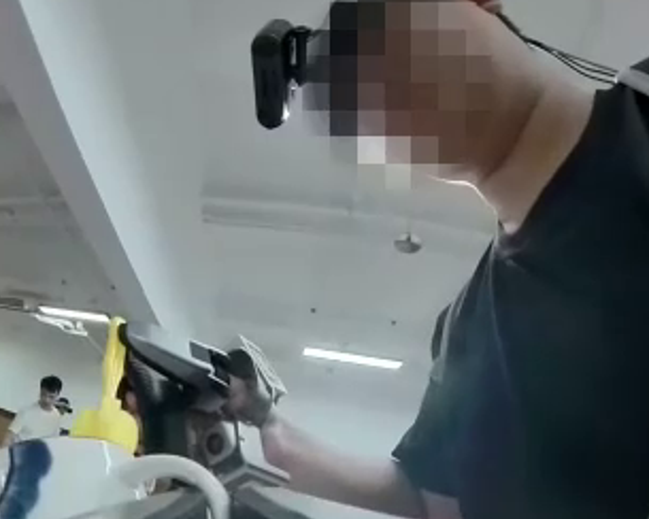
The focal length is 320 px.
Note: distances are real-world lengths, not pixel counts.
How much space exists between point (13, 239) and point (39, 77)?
12.562 ft

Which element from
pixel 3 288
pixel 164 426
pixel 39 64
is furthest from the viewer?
pixel 3 288

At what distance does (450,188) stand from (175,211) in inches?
87.12

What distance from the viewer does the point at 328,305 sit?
13.250 ft

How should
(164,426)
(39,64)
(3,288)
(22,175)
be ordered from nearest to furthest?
(164,426) → (39,64) → (22,175) → (3,288)

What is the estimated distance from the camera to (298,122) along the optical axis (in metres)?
2.448

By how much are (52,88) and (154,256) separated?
1.247 meters

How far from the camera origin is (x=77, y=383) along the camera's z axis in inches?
153.03

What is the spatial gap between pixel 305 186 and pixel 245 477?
279.7cm

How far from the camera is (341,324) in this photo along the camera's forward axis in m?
4.300

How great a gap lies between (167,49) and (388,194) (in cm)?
199.7

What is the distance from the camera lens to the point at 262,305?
13.354ft

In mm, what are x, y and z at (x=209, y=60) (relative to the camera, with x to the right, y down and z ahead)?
(-702, -1437, 2086)

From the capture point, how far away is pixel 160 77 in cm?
177.0

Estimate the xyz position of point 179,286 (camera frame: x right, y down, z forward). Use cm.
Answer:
(-119.1, 19.1, 249.8)

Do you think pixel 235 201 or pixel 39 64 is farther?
pixel 235 201

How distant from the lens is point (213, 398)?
0.767 ft

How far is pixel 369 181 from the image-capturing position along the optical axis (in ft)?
9.268

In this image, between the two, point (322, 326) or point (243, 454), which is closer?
point (243, 454)

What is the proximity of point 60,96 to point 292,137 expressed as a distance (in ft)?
5.958

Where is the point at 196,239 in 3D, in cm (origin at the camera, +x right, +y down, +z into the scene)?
(-116.8, -22.4, 287.8)

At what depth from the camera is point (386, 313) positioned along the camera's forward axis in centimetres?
409.2

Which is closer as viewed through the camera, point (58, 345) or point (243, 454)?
point (243, 454)
